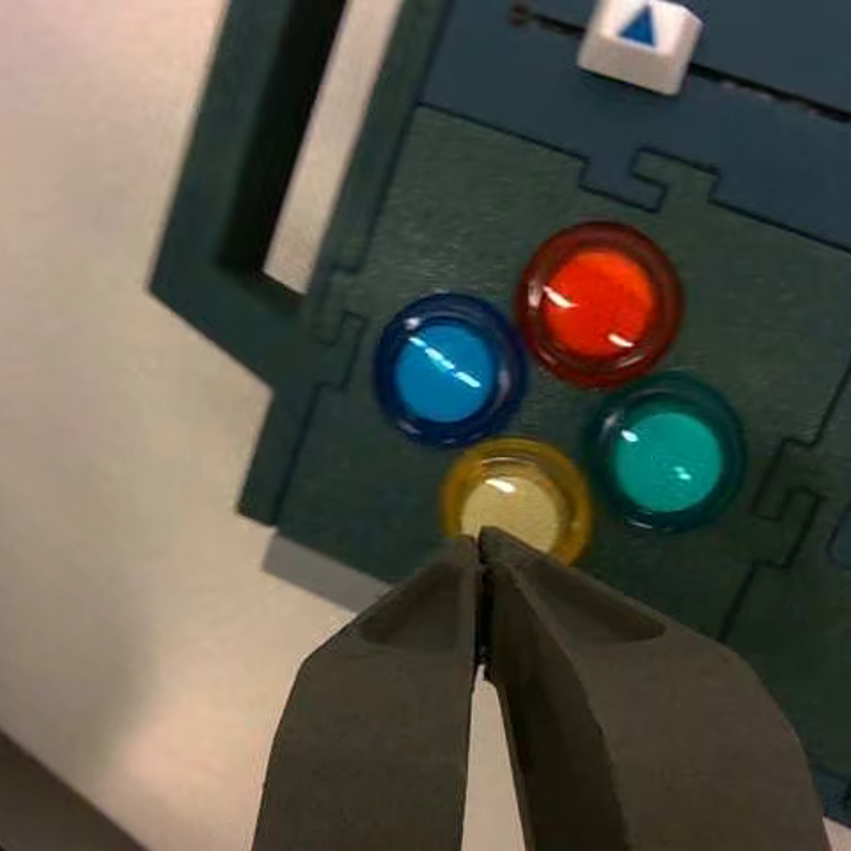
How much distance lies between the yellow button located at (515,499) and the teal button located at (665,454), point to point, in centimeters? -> Approximately 3.1 cm.
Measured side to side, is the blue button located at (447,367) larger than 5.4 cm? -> No.
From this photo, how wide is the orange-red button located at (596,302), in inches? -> It's about 1.3 in across.
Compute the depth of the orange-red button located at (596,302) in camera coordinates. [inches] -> 5.8 in or so.
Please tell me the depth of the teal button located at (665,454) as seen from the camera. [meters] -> About 0.147 m.
